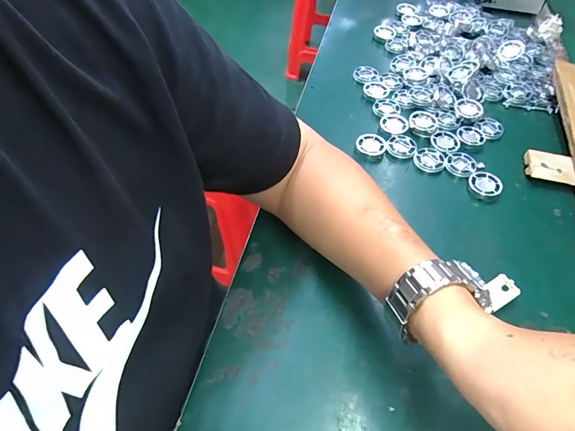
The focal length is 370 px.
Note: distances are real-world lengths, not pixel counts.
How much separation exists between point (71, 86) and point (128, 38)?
0.041 m

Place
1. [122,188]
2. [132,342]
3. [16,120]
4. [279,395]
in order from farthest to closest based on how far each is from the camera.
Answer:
[279,395]
[132,342]
[122,188]
[16,120]

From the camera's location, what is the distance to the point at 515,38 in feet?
2.014

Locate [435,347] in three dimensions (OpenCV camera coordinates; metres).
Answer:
(0.087, 0.077, 0.208)

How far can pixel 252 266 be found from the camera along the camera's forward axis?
38.7 cm

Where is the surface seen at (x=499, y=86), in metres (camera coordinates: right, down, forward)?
(0.331, -0.200, 0.545)

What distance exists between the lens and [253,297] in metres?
0.365

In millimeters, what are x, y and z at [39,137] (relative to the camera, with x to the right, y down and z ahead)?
(-119, -38, 190)

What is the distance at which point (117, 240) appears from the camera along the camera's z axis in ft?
0.761

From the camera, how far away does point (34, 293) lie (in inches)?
7.63

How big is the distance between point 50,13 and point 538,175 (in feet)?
1.654

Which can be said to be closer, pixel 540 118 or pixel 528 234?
pixel 528 234

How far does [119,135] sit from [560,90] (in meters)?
0.587

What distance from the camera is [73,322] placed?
22.1cm

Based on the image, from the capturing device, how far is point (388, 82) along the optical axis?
0.554 meters

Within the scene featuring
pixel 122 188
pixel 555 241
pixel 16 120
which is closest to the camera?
pixel 16 120

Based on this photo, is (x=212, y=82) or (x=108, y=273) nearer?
(x=108, y=273)

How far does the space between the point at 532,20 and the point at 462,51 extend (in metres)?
0.290

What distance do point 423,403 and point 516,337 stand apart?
0.153 metres

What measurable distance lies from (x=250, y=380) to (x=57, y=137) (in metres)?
0.236

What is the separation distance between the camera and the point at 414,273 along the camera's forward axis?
22.7cm

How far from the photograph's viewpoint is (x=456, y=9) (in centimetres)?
67.6

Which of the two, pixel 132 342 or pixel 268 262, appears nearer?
pixel 132 342
